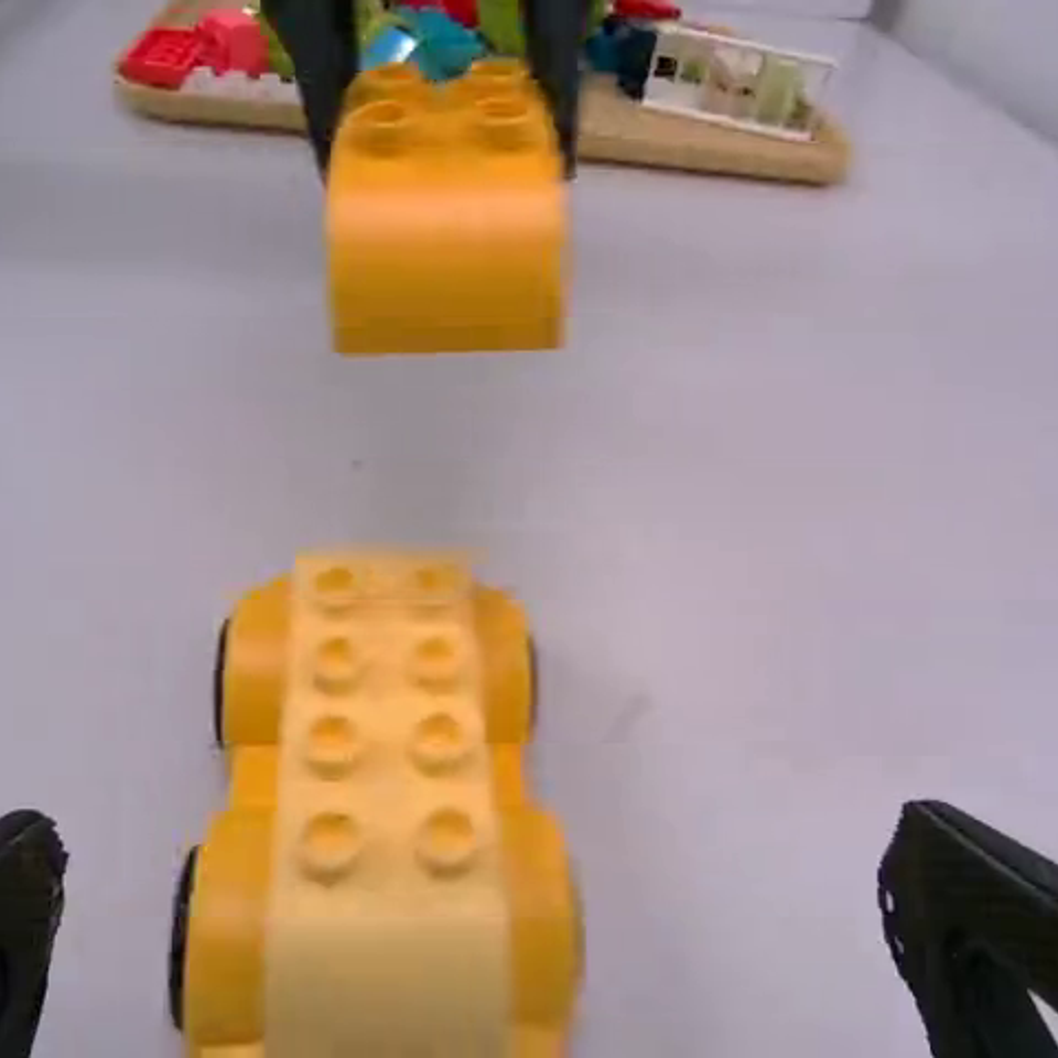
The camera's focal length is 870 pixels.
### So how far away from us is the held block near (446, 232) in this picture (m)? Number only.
0.118

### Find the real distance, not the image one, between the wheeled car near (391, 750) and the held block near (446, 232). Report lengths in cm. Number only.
7.5

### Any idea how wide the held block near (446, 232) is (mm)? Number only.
33

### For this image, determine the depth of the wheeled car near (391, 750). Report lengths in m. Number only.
0.131

